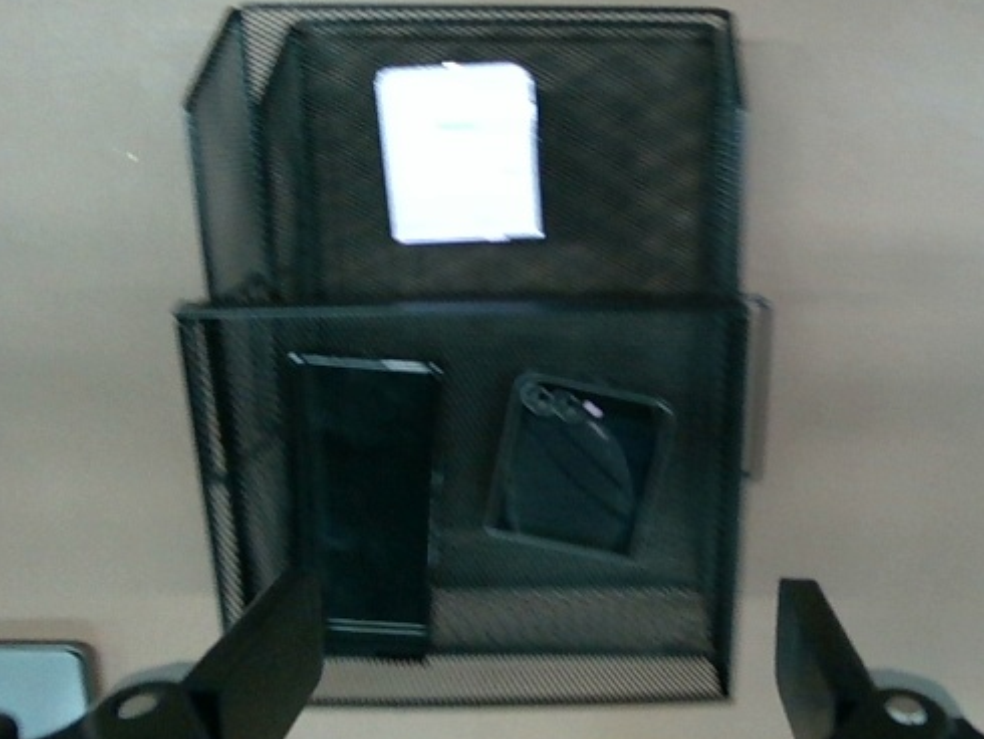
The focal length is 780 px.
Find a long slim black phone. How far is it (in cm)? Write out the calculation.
Position in the image: (368, 410)
Edges: (352, 653), (366, 360)
Apparent size = √((366 - 352)² + (653 - 360)²) = 293 px
Physical size ≈ 16.3 cm
Depth = focal length · physical size / apparent size = 780 · 16.3 / 293 = 43.4 cm
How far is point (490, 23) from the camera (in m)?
0.44
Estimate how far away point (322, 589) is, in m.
0.47
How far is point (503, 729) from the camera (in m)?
0.56
